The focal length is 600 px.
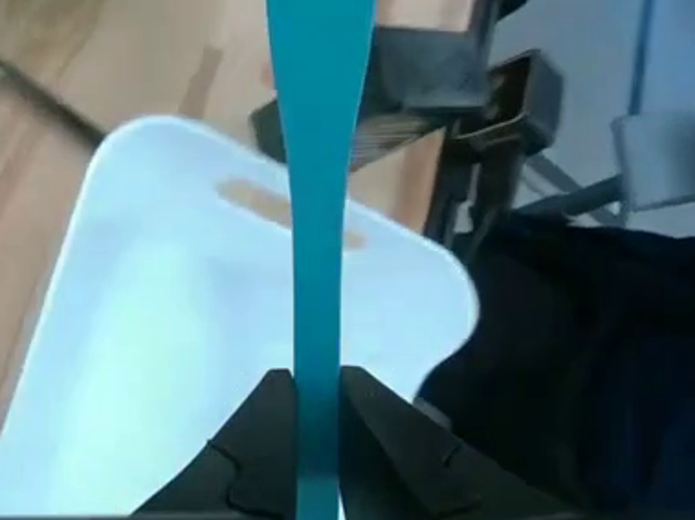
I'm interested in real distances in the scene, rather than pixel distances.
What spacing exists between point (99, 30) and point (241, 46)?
6.6 cm

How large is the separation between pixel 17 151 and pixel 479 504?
205 mm

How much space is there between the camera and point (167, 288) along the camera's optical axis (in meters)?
0.225

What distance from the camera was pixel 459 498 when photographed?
6.2 centimetres

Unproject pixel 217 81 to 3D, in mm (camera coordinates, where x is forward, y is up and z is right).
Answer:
(263, 79, -58)

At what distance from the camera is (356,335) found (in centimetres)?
23.5

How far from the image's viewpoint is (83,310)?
0.672 ft

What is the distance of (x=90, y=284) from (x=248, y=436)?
0.514 ft

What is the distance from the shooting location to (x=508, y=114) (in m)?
0.312

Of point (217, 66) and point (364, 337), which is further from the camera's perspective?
point (217, 66)

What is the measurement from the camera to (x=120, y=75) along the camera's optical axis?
23.4cm

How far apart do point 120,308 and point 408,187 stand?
0.565 ft

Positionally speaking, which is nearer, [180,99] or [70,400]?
[70,400]

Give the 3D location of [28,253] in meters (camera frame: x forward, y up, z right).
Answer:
(0.199, 0.003, -0.114)

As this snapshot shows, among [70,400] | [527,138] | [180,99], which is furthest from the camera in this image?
[527,138]

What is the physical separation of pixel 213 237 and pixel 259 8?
5.25 inches

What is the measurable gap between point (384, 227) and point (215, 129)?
0.349 ft

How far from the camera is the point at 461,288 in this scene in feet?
0.679

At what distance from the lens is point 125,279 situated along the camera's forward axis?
0.216 metres

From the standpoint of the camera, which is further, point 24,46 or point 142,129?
point 24,46

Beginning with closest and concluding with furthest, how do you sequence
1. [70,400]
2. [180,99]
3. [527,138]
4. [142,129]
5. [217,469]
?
[217,469]
[142,129]
[70,400]
[180,99]
[527,138]

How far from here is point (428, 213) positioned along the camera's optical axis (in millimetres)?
331

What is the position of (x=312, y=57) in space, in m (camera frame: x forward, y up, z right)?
(0.097, 0.032, -0.006)
